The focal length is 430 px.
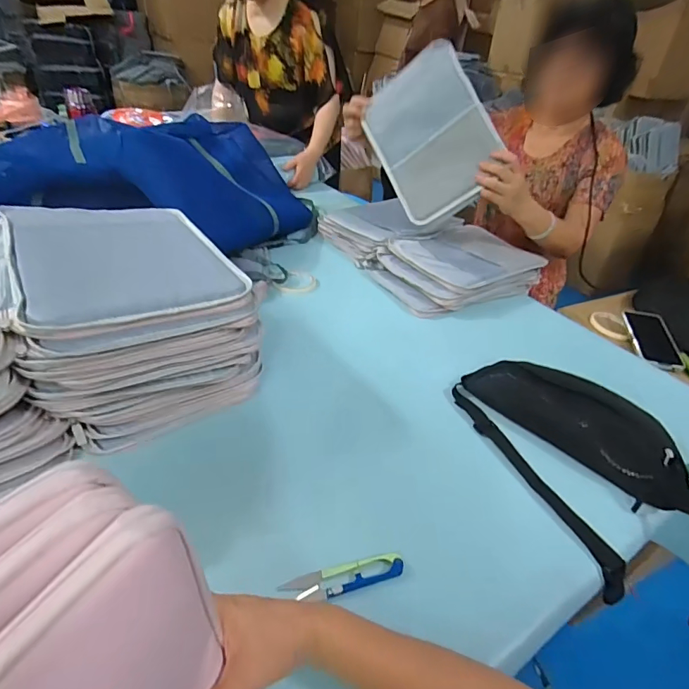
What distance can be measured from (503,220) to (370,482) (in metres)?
0.86

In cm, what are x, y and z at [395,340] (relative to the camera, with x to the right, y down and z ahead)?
(8.7, -0.7, 72.9)

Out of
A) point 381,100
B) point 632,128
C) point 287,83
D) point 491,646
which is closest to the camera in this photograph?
point 491,646

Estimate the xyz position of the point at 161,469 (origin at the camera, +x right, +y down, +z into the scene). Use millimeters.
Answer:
(-206, 141, 480)

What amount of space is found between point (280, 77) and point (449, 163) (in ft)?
2.43

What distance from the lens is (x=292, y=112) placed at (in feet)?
4.46

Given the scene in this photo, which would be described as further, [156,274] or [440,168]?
[440,168]

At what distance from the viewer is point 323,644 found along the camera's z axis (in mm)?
310

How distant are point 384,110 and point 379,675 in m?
0.93

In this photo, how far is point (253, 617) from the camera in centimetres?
31.6

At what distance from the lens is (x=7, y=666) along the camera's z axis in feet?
0.53

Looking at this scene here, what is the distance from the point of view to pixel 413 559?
0.45m

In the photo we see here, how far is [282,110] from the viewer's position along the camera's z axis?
1363 millimetres

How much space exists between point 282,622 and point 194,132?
1207 mm

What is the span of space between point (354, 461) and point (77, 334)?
337 mm

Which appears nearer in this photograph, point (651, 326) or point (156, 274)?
point (156, 274)

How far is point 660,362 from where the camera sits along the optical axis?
2.520 ft

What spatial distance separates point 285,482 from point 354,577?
0.14 metres

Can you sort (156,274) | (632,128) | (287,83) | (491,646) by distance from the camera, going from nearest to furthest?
(491,646) < (156,274) < (287,83) < (632,128)

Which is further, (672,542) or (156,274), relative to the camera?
(672,542)

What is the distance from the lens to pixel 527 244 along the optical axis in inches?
42.18

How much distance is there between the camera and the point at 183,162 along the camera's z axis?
2.632ft

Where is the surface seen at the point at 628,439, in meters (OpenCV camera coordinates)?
(0.336, 0.112, 0.506)
